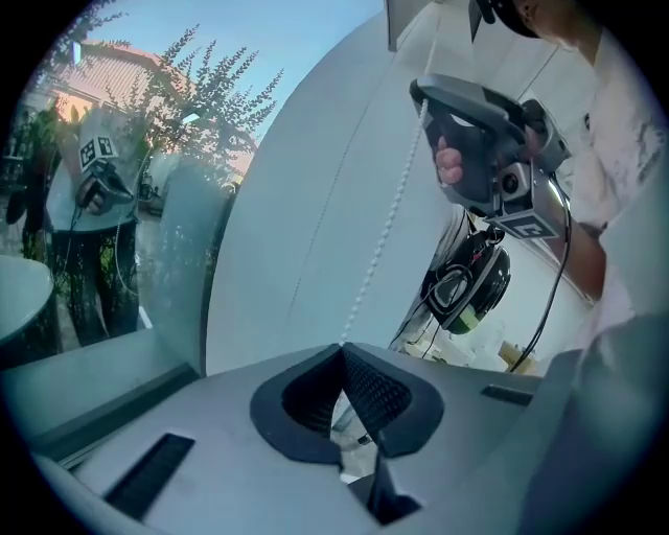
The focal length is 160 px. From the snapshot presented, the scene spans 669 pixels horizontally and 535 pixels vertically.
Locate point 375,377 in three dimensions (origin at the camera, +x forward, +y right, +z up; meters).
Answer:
(0.067, 0.020, -0.054)

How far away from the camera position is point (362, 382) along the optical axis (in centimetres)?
7.7

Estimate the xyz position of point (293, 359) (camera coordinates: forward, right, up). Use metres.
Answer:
(0.077, -0.023, -0.050)

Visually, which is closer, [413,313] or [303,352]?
[303,352]

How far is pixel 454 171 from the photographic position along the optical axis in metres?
0.121

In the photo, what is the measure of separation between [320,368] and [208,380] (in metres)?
0.056

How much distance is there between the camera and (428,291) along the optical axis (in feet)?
1.811

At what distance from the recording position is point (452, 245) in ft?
1.591

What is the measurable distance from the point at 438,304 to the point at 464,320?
11.4 cm

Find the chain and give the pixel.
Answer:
(383, 243)

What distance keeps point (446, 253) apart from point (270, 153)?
0.604 meters

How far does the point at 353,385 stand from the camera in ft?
0.282

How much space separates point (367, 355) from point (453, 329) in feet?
1.981

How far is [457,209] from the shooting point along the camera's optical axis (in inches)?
18.40

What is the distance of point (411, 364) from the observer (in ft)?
0.218

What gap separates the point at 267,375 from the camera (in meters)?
0.060

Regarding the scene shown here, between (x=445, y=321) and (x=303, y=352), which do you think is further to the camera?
(x=445, y=321)

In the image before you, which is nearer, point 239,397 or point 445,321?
point 239,397
